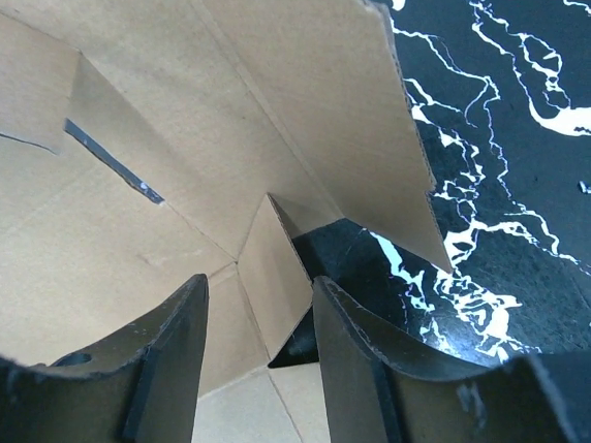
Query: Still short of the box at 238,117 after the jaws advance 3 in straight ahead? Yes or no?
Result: no
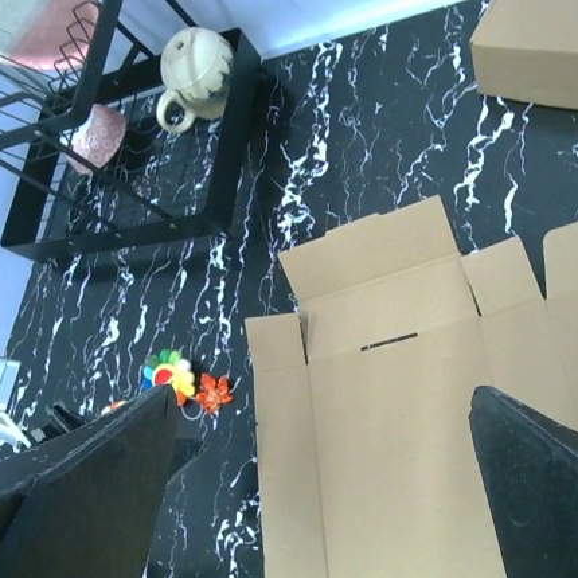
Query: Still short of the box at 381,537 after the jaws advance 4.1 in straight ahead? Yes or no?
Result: no
